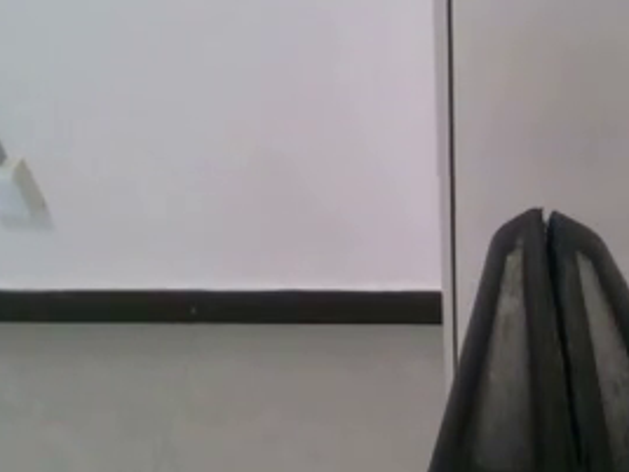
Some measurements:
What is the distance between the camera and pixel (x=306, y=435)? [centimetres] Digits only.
116.6
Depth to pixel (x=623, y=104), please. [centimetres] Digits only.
57.3
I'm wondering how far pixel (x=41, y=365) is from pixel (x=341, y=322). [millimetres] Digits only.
482
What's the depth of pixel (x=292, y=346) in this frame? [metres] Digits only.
1.279
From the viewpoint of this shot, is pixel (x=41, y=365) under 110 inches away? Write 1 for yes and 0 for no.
1
